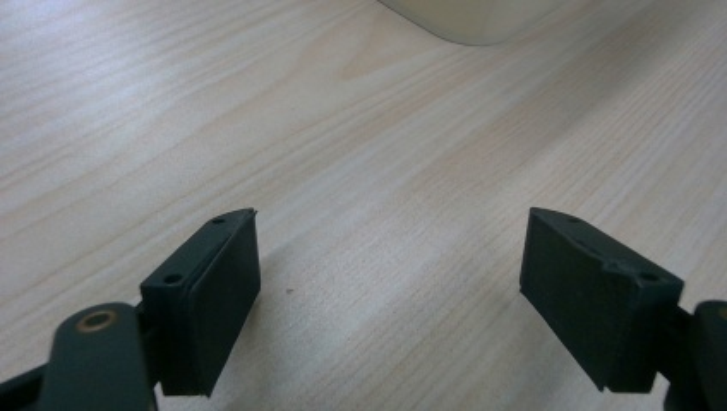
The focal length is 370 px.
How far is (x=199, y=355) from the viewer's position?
6.4 cm

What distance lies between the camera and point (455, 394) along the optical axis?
9.7cm

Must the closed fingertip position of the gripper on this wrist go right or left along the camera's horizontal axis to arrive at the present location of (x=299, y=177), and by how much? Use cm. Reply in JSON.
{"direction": "left", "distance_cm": 3.1}

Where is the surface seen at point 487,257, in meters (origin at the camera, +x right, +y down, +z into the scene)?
(0.039, 0.016, 0.117)

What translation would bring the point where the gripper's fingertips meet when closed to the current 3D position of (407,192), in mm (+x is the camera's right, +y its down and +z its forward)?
(5, -12, 13)

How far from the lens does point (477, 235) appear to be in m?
0.121

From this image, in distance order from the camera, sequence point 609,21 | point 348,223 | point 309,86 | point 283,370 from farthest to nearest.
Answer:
1. point 609,21
2. point 309,86
3. point 348,223
4. point 283,370

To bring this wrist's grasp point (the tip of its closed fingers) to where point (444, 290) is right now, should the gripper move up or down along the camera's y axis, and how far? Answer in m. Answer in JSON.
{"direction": "down", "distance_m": 0.018}

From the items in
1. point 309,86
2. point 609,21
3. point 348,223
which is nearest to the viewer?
point 348,223

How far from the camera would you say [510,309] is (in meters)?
0.109

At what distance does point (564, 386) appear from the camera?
0.099m

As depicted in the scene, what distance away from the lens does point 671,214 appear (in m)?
0.130

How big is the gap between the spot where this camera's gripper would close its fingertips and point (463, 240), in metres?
0.024

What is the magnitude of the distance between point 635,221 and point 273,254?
12.2 centimetres

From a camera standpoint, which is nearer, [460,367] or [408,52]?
[460,367]

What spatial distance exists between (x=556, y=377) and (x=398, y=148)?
0.086m

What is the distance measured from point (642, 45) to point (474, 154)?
11.9 centimetres

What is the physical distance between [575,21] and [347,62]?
120 mm

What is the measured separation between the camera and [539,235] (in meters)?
0.084

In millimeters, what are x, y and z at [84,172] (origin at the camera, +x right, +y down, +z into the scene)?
(-92, -11, 121)

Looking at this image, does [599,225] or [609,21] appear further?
[609,21]

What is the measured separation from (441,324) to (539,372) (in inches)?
1.13

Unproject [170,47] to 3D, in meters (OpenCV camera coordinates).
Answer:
(-0.080, -0.066, 0.153)

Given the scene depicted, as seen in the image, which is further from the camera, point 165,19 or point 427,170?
point 165,19

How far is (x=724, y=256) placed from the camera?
4.85 inches

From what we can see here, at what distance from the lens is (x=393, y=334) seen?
103 millimetres

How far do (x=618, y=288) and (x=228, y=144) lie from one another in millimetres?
119
